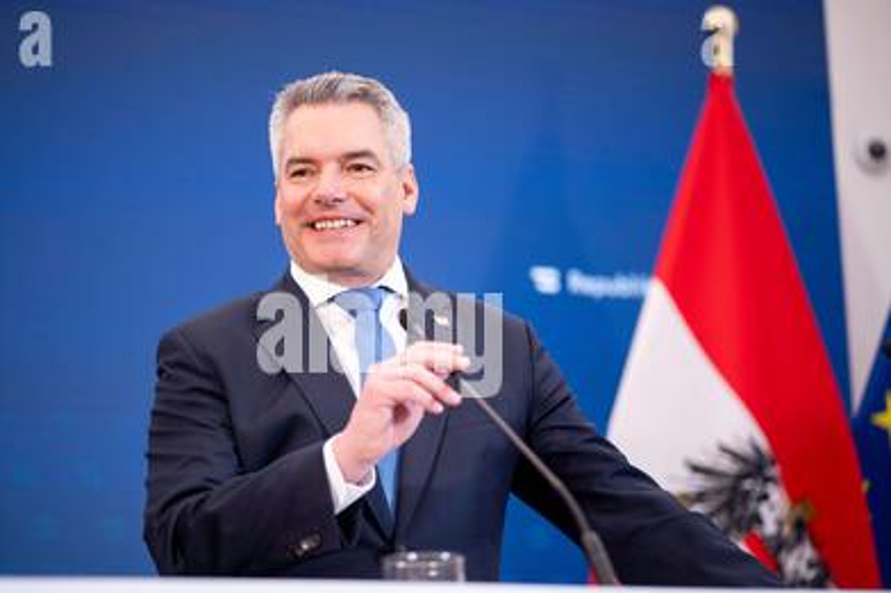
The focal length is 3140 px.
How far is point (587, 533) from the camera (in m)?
3.97
